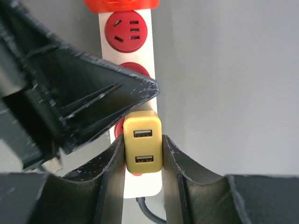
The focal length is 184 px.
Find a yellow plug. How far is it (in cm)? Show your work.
Pixel: (143, 139)
Endpoints: (124, 144), (161, 141)
Apparent span = sqrt((161 - 124)^2 + (144 - 141)^2) = 37 px
True span: about 2.6 cm
Distance from the camera = focal length * true span / apparent span = 184 * 2.6 / 37 = 12.9 cm
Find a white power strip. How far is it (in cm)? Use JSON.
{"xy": [150, 46], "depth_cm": 16.3}
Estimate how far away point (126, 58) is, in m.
0.163
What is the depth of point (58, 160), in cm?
10.2
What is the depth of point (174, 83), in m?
0.215
